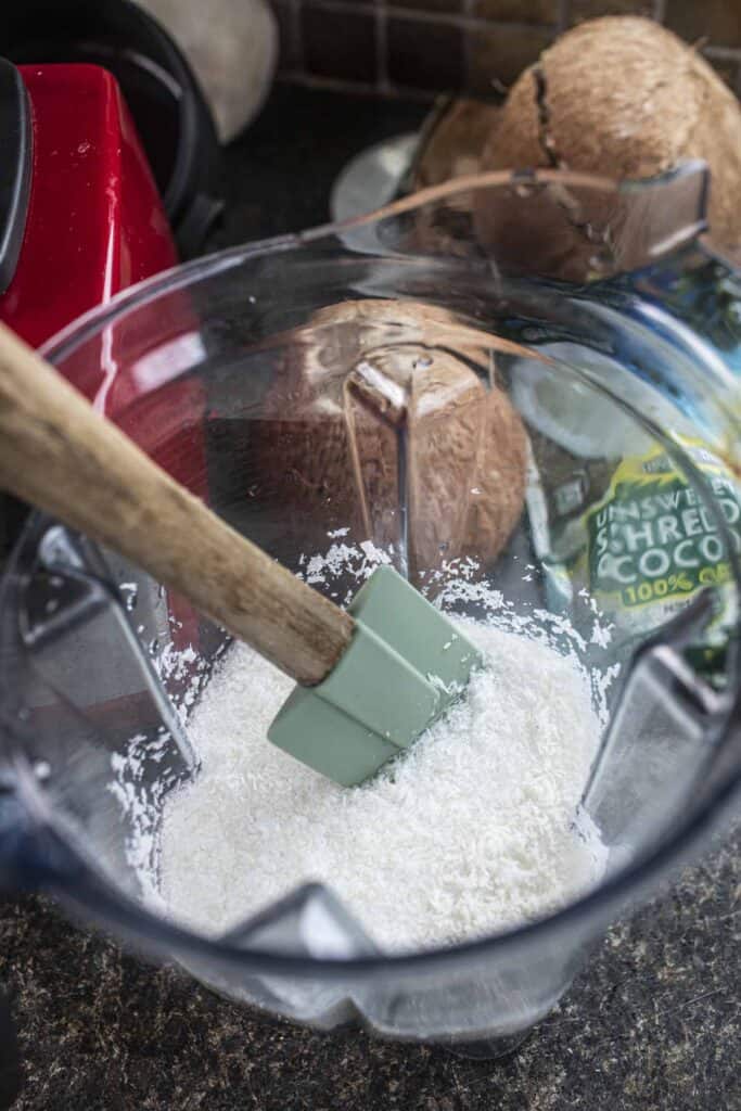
required jaw opening for the whole brown coconut near [392, 435] = 10.5cm.
